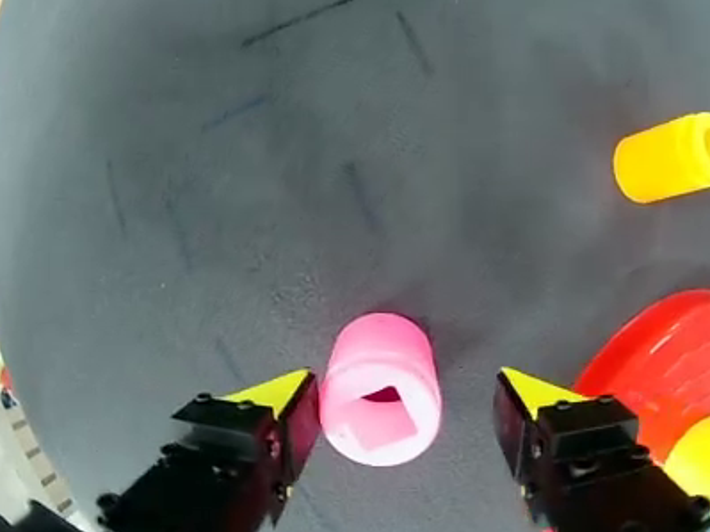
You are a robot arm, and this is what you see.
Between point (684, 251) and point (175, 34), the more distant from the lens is point (175, 34).
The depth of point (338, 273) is 6 inches.
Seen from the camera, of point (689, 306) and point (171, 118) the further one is point (171, 118).
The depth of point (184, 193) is 6 inches.
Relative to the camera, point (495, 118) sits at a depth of 5 inches.
